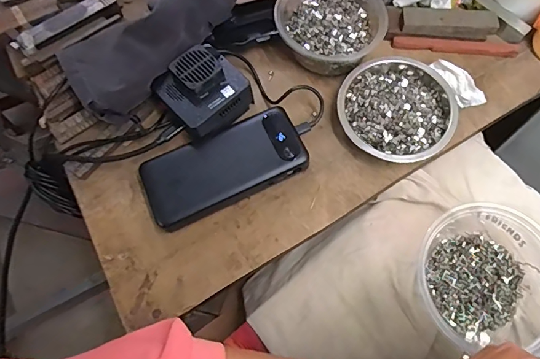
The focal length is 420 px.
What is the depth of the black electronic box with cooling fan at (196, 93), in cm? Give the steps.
Opposite edges: (177, 57), (232, 125)
Actual size: about 9.0 cm
Apparent size = sqrt((232 - 177)^2 + (125 - 57)^2) = 87 px
Distance from the camera = focal length * actual size / apparent size = 420 * 9.0 / 87 = 43.4 cm
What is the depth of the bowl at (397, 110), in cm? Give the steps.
Opposite edges: (336, 110), (459, 110)
Actual size: about 13.2 cm
Apparent size = 459 - 336 = 123 px
Distance from the camera = focal length * actual size / apparent size = 420 * 13.2 / 123 = 45.1 cm
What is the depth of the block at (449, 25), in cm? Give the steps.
Opposite edges: (400, 19), (499, 26)
Actual size: about 11.7 cm
Apparent size = sqrt((499 - 400)^2 + (26 - 19)^2) = 99 px
Distance from the camera = focal length * actual size / apparent size = 420 * 11.7 / 99 = 49.6 cm
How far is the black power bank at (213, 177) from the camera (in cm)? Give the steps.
Opposite edges: (147, 201), (297, 131)
Actual size: about 16.7 cm
Apparent size = sqrt((297 - 147)^2 + (201 - 131)^2) = 166 px
Distance from the camera = focal length * actual size / apparent size = 420 * 16.7 / 166 = 42.3 cm
